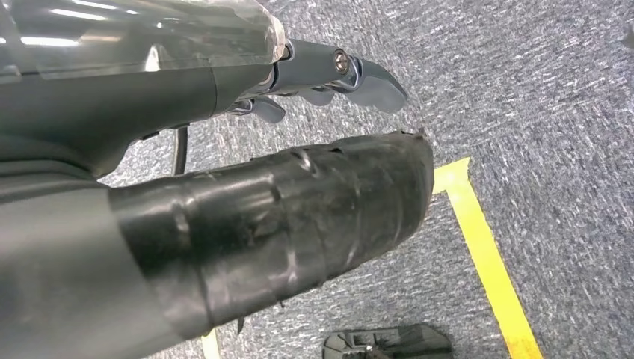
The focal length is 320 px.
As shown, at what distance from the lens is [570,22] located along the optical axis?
0.604 meters

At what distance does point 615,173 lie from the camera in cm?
53.6

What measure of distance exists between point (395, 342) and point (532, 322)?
0.232 m

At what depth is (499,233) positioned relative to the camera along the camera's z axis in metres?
0.577

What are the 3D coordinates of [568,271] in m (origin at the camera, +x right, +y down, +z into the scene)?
(0.419, 0.157, 0.533)

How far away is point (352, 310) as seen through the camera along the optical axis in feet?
2.088

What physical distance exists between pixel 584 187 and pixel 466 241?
8.40 inches

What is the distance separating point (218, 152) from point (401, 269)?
51.6 cm

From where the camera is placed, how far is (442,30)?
0.686 m

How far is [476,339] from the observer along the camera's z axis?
1.835 ft

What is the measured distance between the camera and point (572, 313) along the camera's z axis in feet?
1.709

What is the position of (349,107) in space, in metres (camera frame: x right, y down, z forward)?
(0.071, -0.156, 0.723)

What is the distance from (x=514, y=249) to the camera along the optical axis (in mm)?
565

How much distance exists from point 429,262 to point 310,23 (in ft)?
2.039

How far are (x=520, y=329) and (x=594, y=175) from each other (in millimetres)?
291

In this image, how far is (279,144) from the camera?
30.13 inches

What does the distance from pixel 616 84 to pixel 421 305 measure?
0.521 metres

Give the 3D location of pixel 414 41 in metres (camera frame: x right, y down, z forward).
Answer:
(0.212, -0.296, 0.702)
